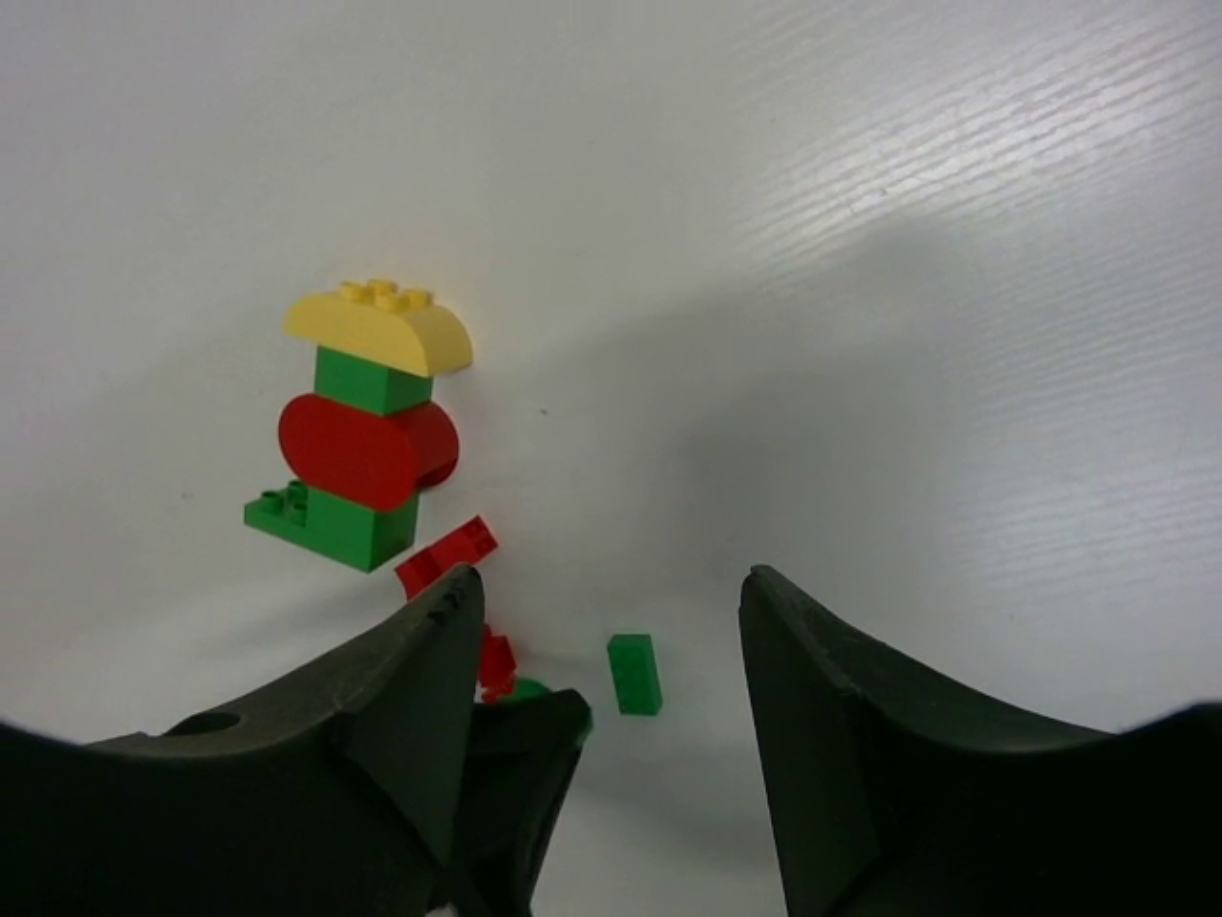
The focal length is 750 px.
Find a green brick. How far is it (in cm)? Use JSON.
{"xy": [350, 381], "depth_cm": 27.4}
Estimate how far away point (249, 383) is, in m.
0.33
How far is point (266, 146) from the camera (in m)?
0.29
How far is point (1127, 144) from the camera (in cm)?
20.4
